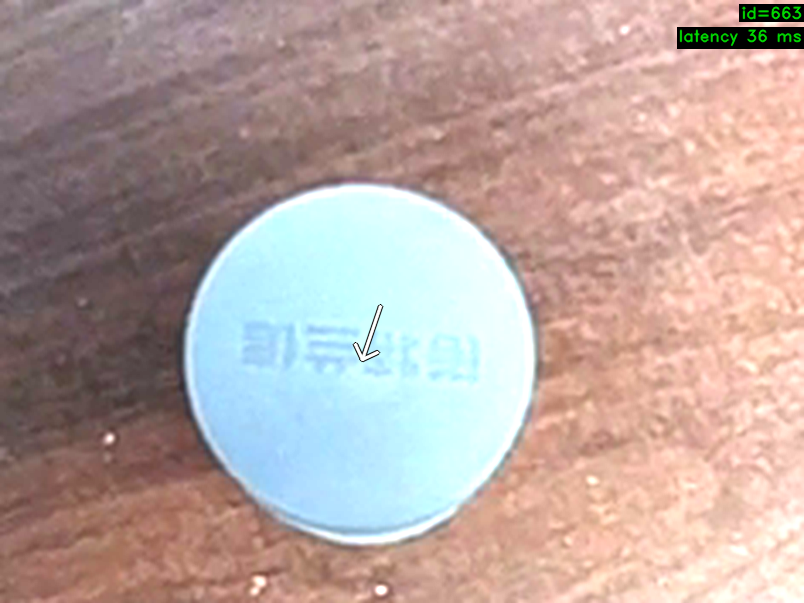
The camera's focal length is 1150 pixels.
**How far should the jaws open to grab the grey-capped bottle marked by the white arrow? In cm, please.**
roughly 5.2 cm

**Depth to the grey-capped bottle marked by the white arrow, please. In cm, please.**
Maybe 16.5 cm.

